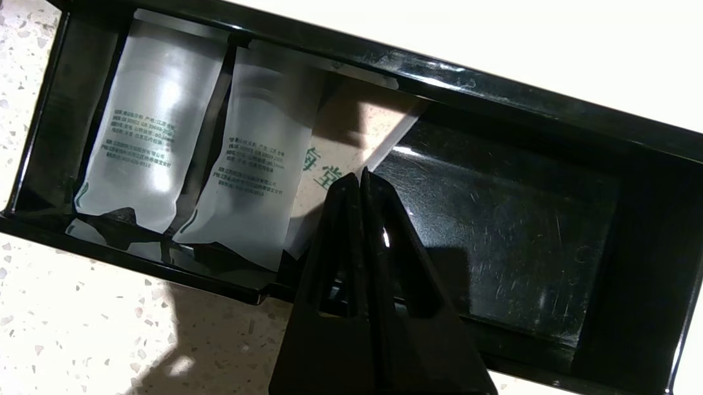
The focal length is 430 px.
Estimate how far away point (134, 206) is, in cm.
14.2
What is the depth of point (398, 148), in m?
0.164
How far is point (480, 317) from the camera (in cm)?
16.4
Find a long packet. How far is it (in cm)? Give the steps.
Position in the image: (171, 59)
Edge pixels: (104, 112), (195, 141)
Size in the image = √((195 − 104)² + (141 − 112)²) = 96 px
Physical size ≈ 3.1 cm
Distance from the camera = focal length × physical size ÷ size in the image = 430 × 3.1 ÷ 96 = 13.9 cm
